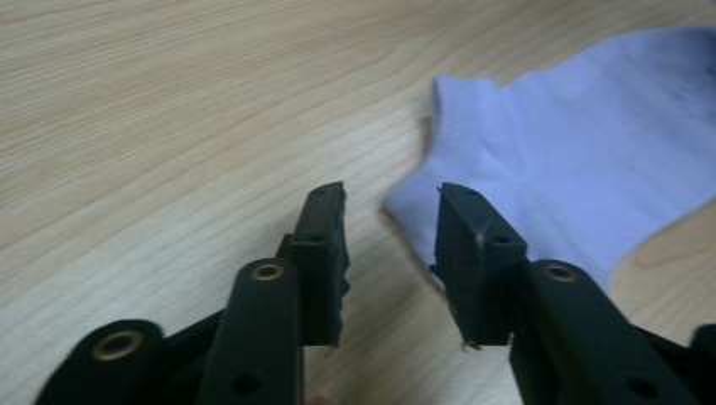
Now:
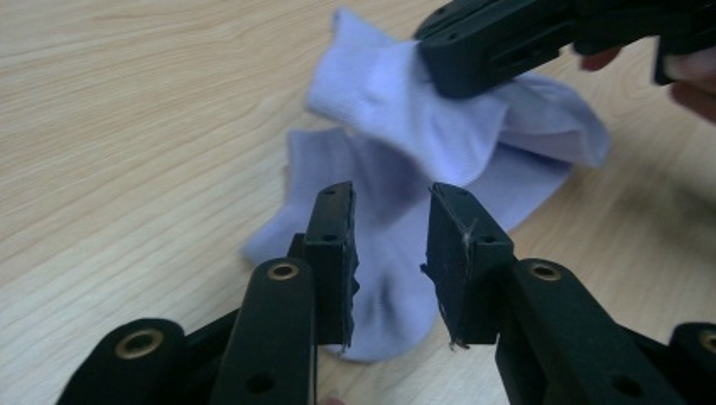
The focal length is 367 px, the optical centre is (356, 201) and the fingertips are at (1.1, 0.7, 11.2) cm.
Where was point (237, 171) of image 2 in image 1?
[373, 118]
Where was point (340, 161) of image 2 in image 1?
[490, 113]
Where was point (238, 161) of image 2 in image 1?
[375, 107]
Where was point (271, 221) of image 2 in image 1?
[413, 174]
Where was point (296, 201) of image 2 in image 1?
[443, 153]
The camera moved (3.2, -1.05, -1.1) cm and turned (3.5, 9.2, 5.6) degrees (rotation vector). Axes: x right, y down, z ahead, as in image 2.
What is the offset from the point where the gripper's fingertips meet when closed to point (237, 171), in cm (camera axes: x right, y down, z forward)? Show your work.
Match in image 1: (373, 118)
Lens distortion: small
Corrected for the turn = (373, 118) rotated by (-3.5, -9.2, -5.6) degrees = (307, 142)
Shift in x = 307 - 237 = 70 px
Pixels from centre = 307 - 356 = -49 px
Depth = (focal length * move right - pixels from centre * move ahead) / shift = (367 * 3.2 - (-49) * (-1.1)) / 70 = (1174.4 - 53.9) / 70 = 1120.5 / 70 = 16.0 cm
Right of the camera = (x - centre x) * depth / focal length = (237 - 356) * 16.0 / 367 = -5.2 cm
Down from the camera = (y - centre y) * depth / focal length = (171 - 201) * 16.0 / 367 = -1.3 cm
From the fingertips = (right, down, depth) - fingertips = (-5.2, -1.3, 16.0) - (1.1, 0.7, 11.2) = (-6.3, -2.0, 4.8) cm
Between the fingers? no
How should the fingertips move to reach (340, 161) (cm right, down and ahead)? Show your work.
Match in image 1: (490, 113)
Lens distortion: small
Corrected for the turn = (490, 113) rotated by (-3.5, -9.2, -5.6) degrees = (418, 130)
Shift in x = 418 - 340 = 78 px
Pixels from centre = 418 - 356 = 62 px
Depth = (focal length * move right - pixels from centre * move ahead) / shift = (367 * 3.2 - 62 * (-1.1)) / 78 = (1174.4 - (-68.2)) / 78 = 1242.6 / 78 = 15.9 cm
Right of the camera = (x - centre x) * depth / focal length = (340 - 356) * 15.9 / 367 = -0.7 cm
Down from the camera = (y - centre y) * depth / focal length = (161 - 201) * 15.9 / 367 = -1.7 cm
From the fingertips = (right, down, depth) - fingertips = (-0.7, -1.7, 15.9) - (1.1, 0.7, 11.2) = (-1.8, -2.4, 4.7) cm
Between the fingers? no
